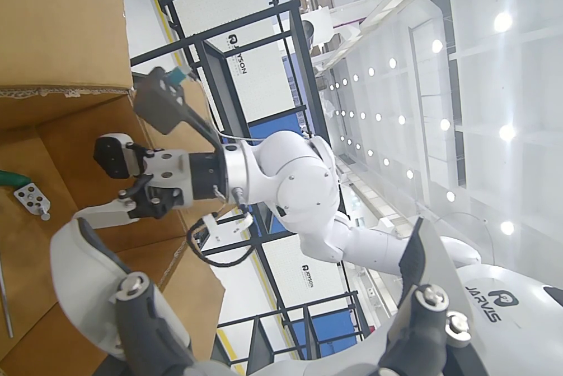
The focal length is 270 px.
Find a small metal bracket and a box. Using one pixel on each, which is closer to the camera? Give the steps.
Small metal bracket: at (27, 195), depth ~ 32.4 cm
Box: at (37, 74), depth ~ 20.4 cm
Depths: 20.4 < 32.4
Answer: box
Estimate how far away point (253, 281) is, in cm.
327.6
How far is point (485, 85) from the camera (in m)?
4.147
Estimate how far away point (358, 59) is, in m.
6.370
